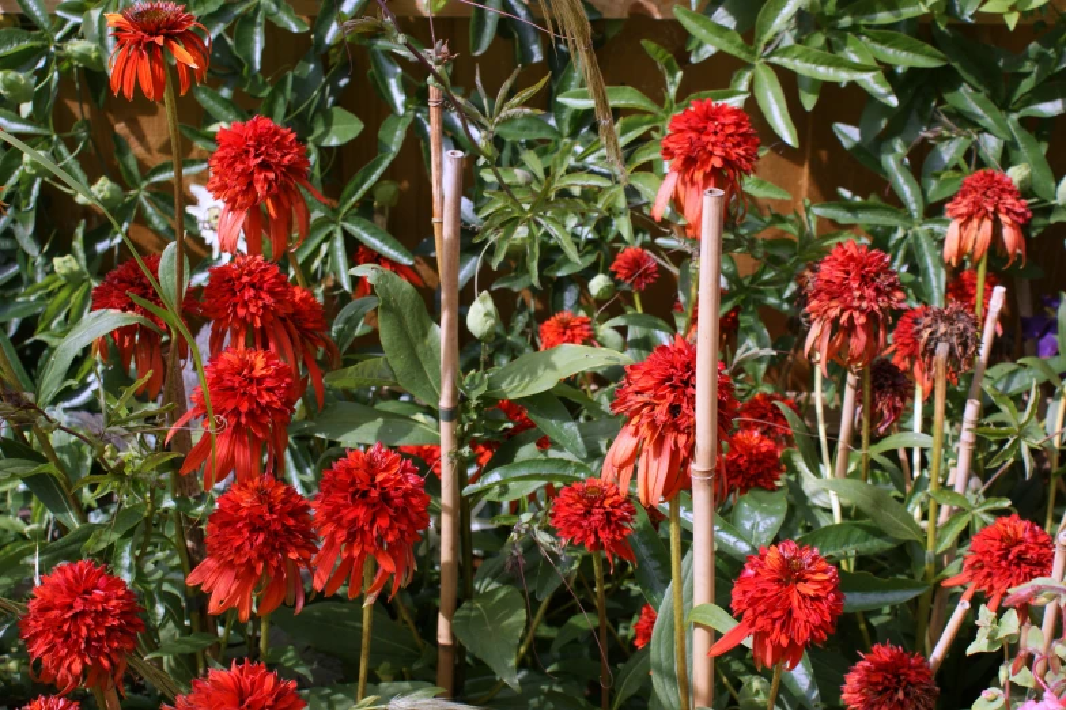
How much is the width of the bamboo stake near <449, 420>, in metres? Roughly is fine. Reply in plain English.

A gripper closing on the bamboo stake near <449, 420> needs an opening of about 0.01 metres.

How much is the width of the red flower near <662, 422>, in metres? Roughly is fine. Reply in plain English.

A gripper closing on the red flower near <662, 422> needs an opening of about 0.07 metres.

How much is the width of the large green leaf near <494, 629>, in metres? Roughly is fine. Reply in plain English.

A gripper closing on the large green leaf near <494, 629> needs an opening of about 0.05 metres.

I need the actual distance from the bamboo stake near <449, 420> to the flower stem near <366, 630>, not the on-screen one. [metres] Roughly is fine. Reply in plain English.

In the real scene, the bamboo stake near <449, 420> and the flower stem near <366, 630> are separated by 0.16 metres, point to point.

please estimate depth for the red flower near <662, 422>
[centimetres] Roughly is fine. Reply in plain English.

The range from the camera to the red flower near <662, 422> is 96 centimetres.

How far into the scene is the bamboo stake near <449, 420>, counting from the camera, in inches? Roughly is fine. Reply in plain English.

The camera sees the bamboo stake near <449, 420> at a depth of 43 inches.

